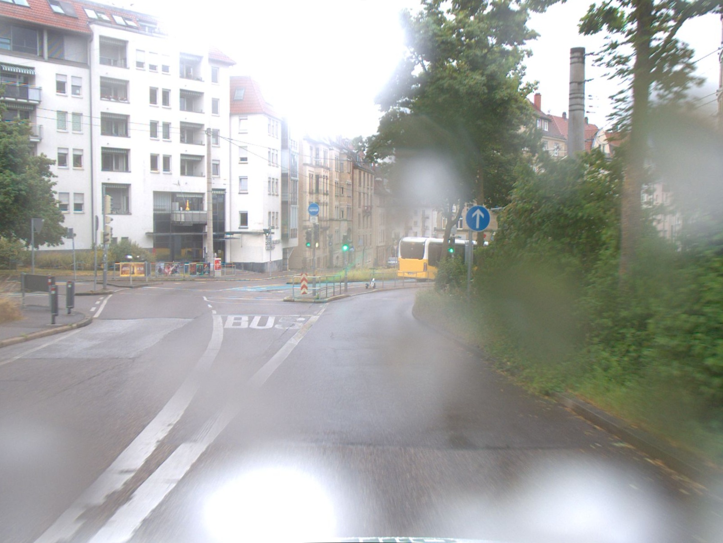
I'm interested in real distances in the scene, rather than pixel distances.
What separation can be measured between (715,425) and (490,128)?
14.0 metres

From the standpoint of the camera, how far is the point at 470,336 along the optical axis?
49.6 feet

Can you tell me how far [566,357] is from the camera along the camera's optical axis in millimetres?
9473

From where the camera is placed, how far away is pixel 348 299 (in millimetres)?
33821

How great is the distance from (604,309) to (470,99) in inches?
322

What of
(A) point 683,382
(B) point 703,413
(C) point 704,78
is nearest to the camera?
(A) point 683,382

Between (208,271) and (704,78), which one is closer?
(704,78)

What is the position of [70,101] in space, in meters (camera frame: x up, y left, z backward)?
(13.03, 23.40, -58.61)

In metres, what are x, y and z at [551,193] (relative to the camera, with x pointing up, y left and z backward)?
(1.10, -2.83, -10.84)

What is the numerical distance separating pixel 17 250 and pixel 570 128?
45.6 metres

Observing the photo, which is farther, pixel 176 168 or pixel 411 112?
pixel 176 168

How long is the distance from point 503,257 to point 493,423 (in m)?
6.52

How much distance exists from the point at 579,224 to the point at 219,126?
6238 cm

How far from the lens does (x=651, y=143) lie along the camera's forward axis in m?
9.12

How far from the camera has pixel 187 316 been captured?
2228cm

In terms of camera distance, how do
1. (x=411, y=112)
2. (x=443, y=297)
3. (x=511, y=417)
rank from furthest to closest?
(x=443, y=297) > (x=411, y=112) > (x=511, y=417)

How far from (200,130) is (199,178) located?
14.4 ft

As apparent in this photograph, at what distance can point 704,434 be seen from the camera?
19.6 feet

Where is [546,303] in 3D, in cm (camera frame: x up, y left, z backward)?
(-50, -301, -1189)

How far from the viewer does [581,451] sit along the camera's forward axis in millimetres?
6334

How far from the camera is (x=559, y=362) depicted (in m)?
9.63

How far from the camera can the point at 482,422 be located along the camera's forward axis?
736 centimetres

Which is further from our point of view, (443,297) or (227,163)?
(227,163)
